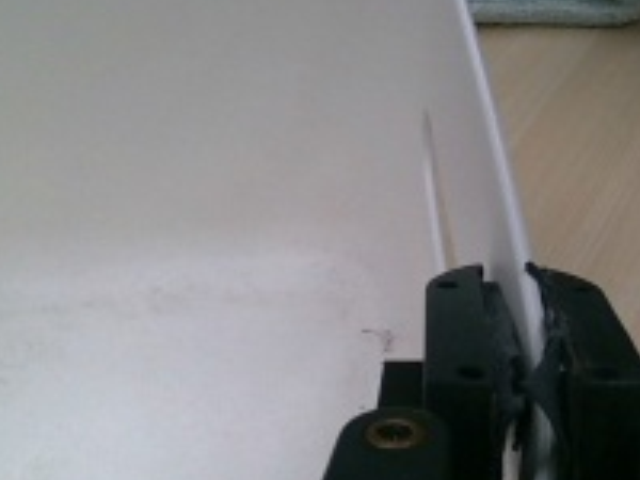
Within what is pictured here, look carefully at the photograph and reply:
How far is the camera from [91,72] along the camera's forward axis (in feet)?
0.728

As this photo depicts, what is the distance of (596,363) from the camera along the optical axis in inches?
3.01

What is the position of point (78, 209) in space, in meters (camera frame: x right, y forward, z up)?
(-0.079, 0.254, 0.009)

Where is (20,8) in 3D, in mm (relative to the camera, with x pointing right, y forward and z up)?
(-79, 213, 63)

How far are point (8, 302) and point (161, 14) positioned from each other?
0.389 ft

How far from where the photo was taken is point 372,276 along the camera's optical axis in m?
0.237

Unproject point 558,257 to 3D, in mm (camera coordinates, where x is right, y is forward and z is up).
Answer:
(95, 267, -7)

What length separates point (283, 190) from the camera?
0.783 feet

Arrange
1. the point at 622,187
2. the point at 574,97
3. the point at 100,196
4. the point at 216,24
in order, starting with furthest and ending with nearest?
the point at 574,97 > the point at 622,187 > the point at 100,196 > the point at 216,24

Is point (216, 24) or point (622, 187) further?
point (622, 187)

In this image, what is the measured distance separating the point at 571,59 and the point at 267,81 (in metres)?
0.197

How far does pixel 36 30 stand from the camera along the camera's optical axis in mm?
216

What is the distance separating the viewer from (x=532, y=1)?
0.354 metres

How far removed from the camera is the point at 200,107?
0.735ft

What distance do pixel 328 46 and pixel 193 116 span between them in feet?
0.166

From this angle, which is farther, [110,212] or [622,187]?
[622,187]

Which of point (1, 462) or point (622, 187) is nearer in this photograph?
point (1, 462)

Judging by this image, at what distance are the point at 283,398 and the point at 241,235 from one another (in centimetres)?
5.9

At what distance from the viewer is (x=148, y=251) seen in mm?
258

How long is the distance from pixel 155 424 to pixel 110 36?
117 mm

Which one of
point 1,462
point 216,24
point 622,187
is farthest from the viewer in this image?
point 622,187

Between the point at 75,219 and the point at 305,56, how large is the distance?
10.4cm

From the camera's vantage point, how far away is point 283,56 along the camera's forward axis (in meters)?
0.208
